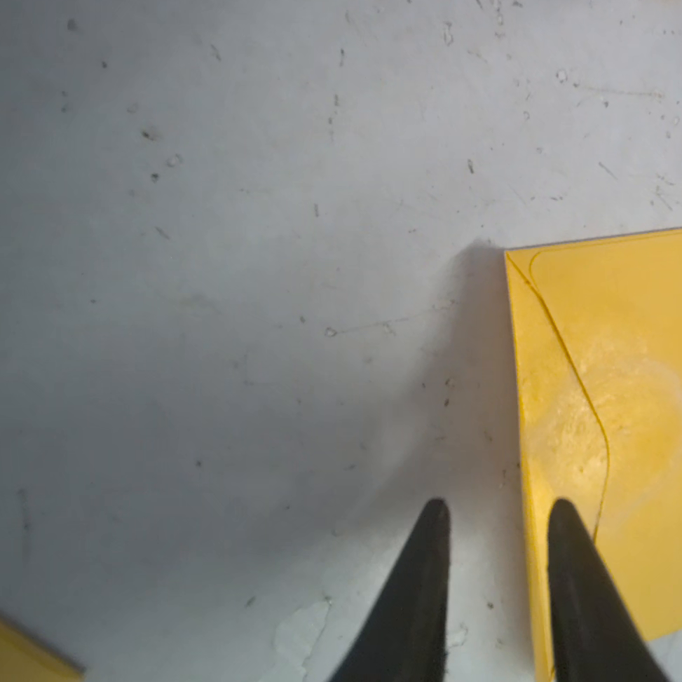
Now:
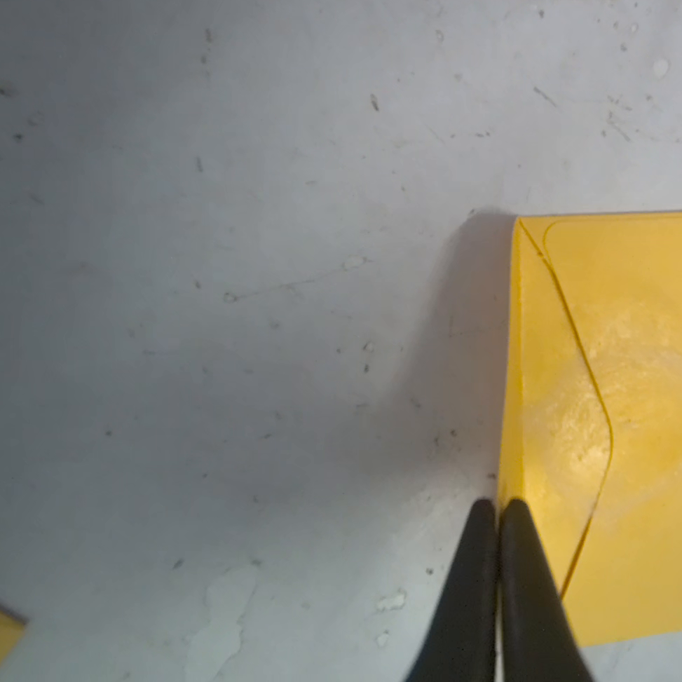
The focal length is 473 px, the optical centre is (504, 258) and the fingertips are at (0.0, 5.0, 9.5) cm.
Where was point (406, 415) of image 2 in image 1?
[479, 448]
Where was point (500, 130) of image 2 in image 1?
[570, 196]
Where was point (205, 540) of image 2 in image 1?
[279, 576]
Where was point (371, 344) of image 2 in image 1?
[452, 379]
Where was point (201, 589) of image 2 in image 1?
[269, 630]
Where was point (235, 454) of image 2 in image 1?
[318, 486]
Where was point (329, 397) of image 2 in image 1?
[411, 429]
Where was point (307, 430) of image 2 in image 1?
[388, 462]
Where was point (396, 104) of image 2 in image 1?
[488, 169]
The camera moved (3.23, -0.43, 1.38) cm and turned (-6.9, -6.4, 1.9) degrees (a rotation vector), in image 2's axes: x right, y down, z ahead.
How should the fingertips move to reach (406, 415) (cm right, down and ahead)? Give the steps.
Match in image 1: (479, 448)
Lens distortion: small
Corrected for the turn = (479, 448) rotated by (6.9, 6.4, -1.9) degrees = (537, 385)
Parallax in x = 537 - 406 = 131 px
Pixels from centre = 537 - 504 = 33 px
Depth = (focal length × move right - pixels from centre × move ahead) / parallax = (473 × 3.23 - 33 × 1.38) / 131 = (1527.79 - 45.54) / 131 = 1482.25 / 131 = 11.3 cm
Right of the camera ≈ -2.3 cm
Down from the camera ≈ 3.5 cm
From the fingertips = (right, down, depth) - fingertips = (-2.3, 3.5, 11.3) - (0.0, 5.0, 9.5) = (-2.3, -1.5, 1.8) cm
Would the fingertips close on that exact spot? no
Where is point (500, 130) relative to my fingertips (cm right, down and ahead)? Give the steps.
Match in image 1: (570, 196)
Lens distortion: small
Corrected for the turn = (570, 196) rotated by (6.9, 6.4, -1.9) degrees = (624, 132)
Parallax in x = 624 - 500 = 124 px
Pixels from centre = 624 - 504 = 120 px
Depth = (focal length × move right - pixels from centre × move ahead) / parallax = (473 × 3.23 - 120 × 1.38) / 124 = (1527.79 - 165.6) / 124 = 1362.19 / 124 = 11.0 cm
Right of the camera ≈ -0.1 cm
Down from the camera ≈ -2.8 cm
From the fingertips = (right, down, depth) - fingertips = (-0.1, -2.8, 11.0) - (0.0, 5.0, 9.5) = (-0.1, -7.8, 1.5) cm
Would the fingertips close on that exact spot? no
